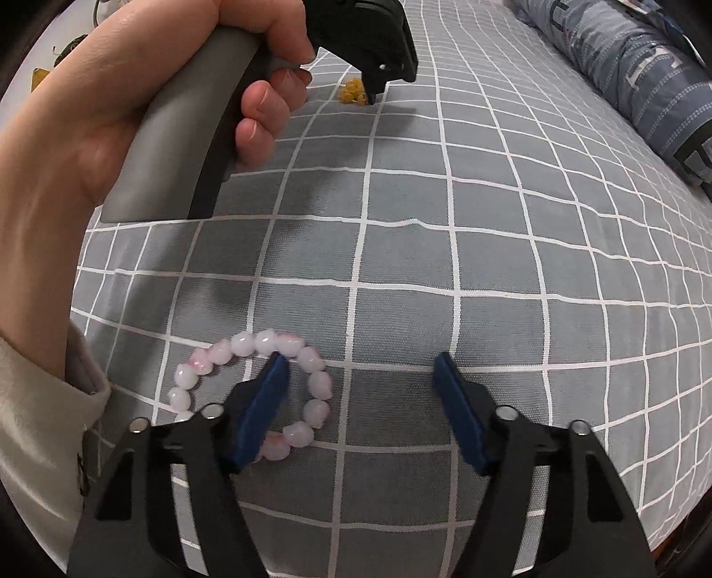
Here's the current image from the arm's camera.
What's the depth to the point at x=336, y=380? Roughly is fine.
approx. 11 cm

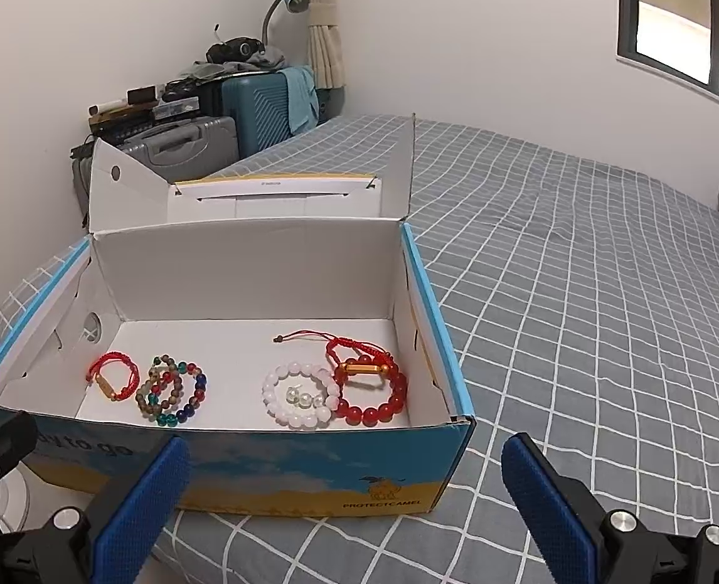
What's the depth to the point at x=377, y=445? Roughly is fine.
approx. 18 cm

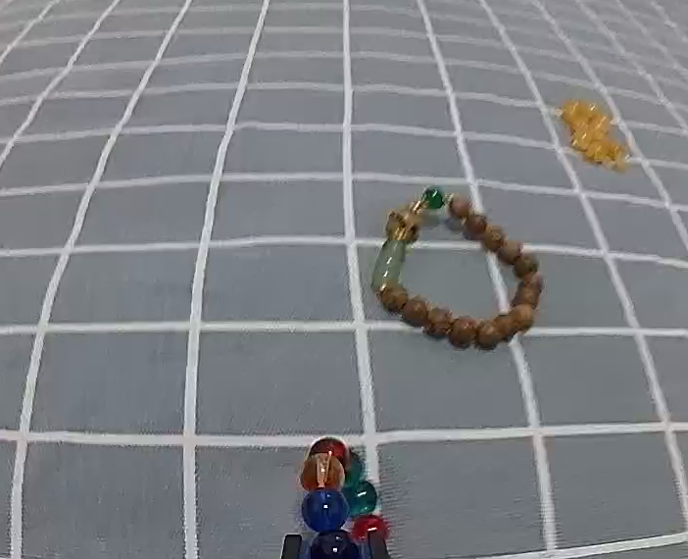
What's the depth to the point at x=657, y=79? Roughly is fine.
approx. 36 cm

